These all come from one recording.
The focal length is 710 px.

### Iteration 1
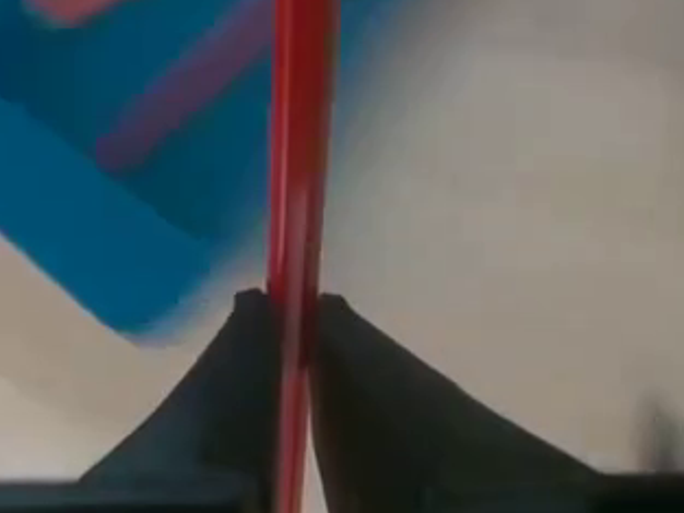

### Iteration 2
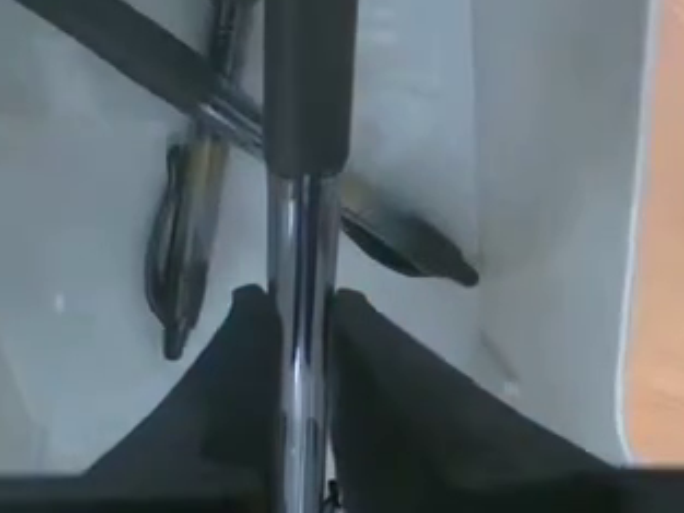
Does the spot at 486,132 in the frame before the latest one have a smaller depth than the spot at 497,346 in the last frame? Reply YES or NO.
NO.

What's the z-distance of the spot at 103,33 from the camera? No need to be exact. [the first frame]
280 mm.

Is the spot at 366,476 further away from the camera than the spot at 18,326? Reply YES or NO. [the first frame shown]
NO.

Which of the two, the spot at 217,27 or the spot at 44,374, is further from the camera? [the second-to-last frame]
The spot at 44,374.

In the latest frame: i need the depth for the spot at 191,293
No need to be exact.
176 mm.

